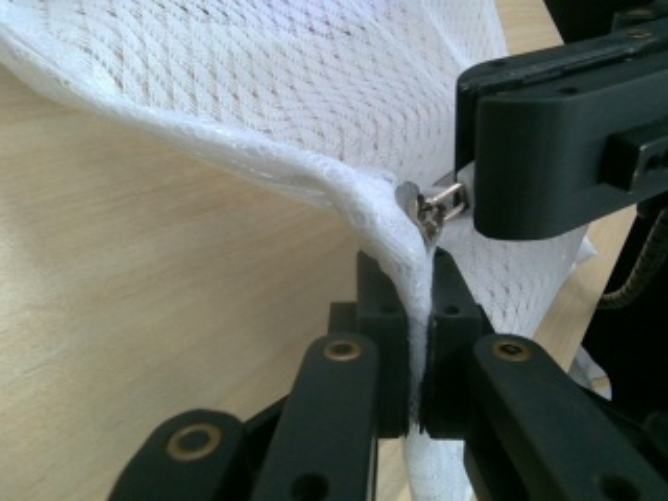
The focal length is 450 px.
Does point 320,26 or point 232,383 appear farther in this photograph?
point 320,26

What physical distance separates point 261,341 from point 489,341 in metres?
0.081

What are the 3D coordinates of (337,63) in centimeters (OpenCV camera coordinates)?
(0.1, -7.2, 17.5)

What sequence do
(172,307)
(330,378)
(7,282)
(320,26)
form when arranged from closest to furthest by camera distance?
(330,378) → (7,282) → (172,307) → (320,26)

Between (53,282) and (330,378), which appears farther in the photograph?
(53,282)

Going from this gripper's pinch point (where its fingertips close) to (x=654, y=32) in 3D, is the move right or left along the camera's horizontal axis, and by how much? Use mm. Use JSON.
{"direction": "right", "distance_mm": 46}

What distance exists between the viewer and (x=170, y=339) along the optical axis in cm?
12.1

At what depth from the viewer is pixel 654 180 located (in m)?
0.069

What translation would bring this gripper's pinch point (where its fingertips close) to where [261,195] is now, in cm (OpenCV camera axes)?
(-3.9, -2.6, 3.8)

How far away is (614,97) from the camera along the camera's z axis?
6.4 cm

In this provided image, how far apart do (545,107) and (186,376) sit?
0.105 m

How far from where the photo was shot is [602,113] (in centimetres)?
6.4

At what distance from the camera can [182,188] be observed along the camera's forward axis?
133mm

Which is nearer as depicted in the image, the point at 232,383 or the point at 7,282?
the point at 7,282

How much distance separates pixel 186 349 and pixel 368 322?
66 mm

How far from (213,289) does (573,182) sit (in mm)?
98

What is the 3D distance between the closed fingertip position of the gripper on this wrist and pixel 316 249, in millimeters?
51

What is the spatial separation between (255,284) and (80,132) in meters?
0.062

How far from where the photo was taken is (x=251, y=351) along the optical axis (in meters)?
0.135

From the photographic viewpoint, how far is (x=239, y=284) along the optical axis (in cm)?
13.8

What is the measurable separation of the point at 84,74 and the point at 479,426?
4.78 inches

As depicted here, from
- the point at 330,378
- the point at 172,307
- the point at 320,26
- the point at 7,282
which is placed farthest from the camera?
the point at 320,26

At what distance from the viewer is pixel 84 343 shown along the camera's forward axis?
0.109m

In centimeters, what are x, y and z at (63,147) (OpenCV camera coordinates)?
(-6.7, -2.6, 11.6)

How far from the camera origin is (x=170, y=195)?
130 millimetres

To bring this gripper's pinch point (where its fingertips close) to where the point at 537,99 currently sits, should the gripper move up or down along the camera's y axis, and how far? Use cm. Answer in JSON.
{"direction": "up", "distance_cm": 2.9}

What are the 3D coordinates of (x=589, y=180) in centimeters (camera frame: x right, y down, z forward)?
(4.0, -1.1, 6.9)
